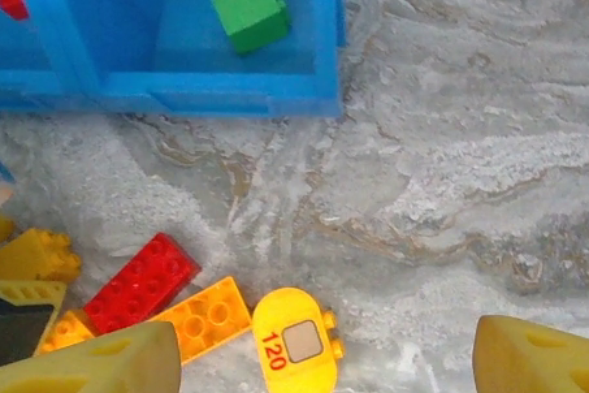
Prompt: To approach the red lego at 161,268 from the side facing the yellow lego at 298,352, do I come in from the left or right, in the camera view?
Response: Right

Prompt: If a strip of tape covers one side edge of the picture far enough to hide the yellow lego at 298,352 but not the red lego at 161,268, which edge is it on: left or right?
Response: Right

